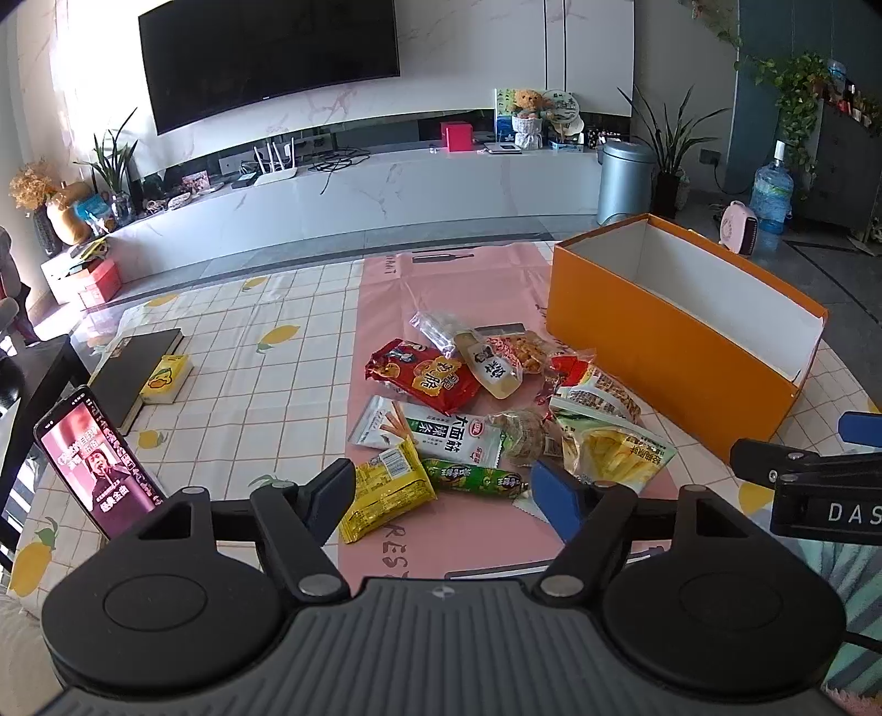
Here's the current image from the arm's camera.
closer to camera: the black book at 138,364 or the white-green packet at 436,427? the white-green packet
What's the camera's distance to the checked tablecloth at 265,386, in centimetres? 43.5 cm
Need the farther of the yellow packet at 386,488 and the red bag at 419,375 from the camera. the red bag
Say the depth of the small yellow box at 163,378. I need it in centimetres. 42.8 cm
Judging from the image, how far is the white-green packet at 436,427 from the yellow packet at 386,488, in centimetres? 7.7 cm
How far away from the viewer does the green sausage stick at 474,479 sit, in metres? 0.315 m
